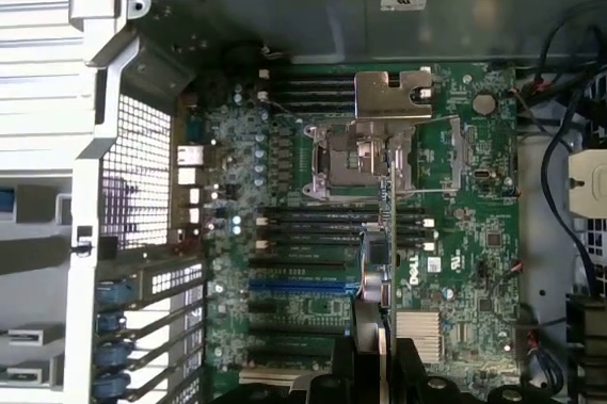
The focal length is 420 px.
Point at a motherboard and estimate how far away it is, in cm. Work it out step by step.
Location: (294, 197)
Edge pixels: (205, 233), (518, 228)
Size in pixels = √((518 - 205)² + (233 - 228)²) = 313 px
Actual size ≈ 28.8 cm
Depth = focal length × actual size / size in pixels = 420 × 28.8 / 313 = 38.6 cm
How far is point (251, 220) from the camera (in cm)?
39.5
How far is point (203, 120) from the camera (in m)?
0.403
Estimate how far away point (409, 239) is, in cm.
37.9
